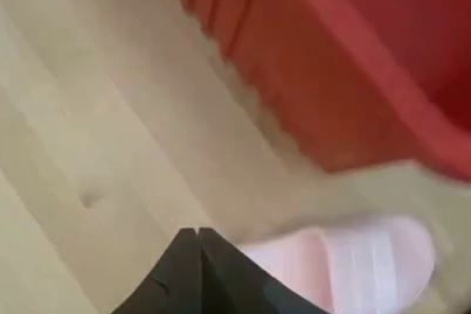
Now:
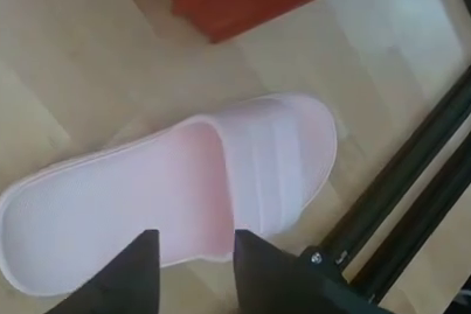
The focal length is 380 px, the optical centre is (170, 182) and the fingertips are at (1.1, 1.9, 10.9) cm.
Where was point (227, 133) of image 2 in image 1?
[331, 241]
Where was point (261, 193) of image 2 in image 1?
[358, 288]
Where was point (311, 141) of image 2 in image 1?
[407, 253]
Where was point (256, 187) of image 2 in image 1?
[353, 282]
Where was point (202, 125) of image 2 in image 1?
[314, 233]
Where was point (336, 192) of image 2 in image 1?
[440, 298]
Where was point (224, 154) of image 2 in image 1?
[329, 256]
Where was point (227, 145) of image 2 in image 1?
[331, 250]
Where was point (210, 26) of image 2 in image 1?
[327, 164]
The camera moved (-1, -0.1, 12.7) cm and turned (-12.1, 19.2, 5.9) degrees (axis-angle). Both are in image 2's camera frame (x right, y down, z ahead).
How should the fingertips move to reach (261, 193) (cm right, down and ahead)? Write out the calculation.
Match in image 1: (358, 288)
Lens distortion: small
With the camera's turn undone = (358, 288) rotated by (12.1, -19.2, -5.9) degrees = (219, 187)
Disparity in x = 219 - 261 = -42 px
Pixels from centre = 219 - 170 = 49 px
Depth = (focal length * move right - pixels from centre * move ahead) / disparity = (380 * (-1) - 49 * 12.7) / (-42) = (-380 - 622.3) / (-42) = -1002.3 / (-42) = 23.9 cm
Right of the camera = (x - centre x) * depth / focal length = (261 - 170) * 23.9 / 380 = 5.7 cm
Down from the camera = (y - centre y) * depth / focal length = (193 - 182) * 23.9 / 380 = 0.7 cm
Offset = (right, down, depth) - fingertips = (5.7, 0.7, 23.9) - (1.1, 1.9, 10.9) = (4.6, -1.2, 13.0) cm
Between the fingers? no
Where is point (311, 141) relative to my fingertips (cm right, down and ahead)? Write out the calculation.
Match in image 1: (407, 253)
Lens distortion: small
With the camera's turn undone = (407, 253) rotated by (12.1, -19.2, -5.9) degrees = (256, 152)
Disparity in x = 256 - 311 = -55 px
Pixels from centre = 256 - 170 = 86 px
Depth = (focal length * move right - pixels from centre * move ahead) / disparity = (380 * (-1) - 86 * 12.7) / (-55) = (-380 - 1092.2) / (-55) = -1472.2 / (-55) = 26.8 cm
Right of the camera = (x - centre x) * depth / focal length = (311 - 170) * 26.8 / 380 = 9.9 cm
Down from the camera = (y - centre y) * depth / focal length = (141 - 182) * 26.8 / 380 = -2.9 cm
Offset = (right, down, depth) - fingertips = (9.9, -2.9, 26.8) - (1.1, 1.9, 10.9) = (8.8, -4.8, 15.9) cm
Between the fingers? no
